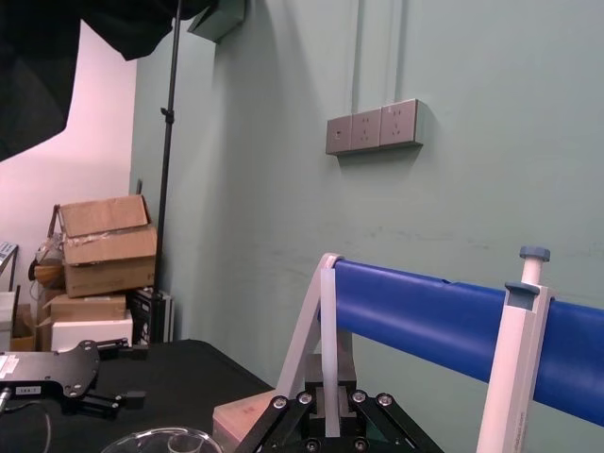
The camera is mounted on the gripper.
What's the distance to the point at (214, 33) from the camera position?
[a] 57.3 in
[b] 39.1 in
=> [a]
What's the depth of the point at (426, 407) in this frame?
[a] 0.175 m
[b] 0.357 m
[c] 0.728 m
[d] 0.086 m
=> [c]
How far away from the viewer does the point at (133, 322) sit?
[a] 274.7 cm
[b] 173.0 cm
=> [b]
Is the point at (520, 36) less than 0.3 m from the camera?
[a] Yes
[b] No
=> [b]
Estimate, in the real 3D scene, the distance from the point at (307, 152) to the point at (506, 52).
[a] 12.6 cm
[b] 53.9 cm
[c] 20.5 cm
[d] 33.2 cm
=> [b]
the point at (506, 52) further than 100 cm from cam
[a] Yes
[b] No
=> [b]
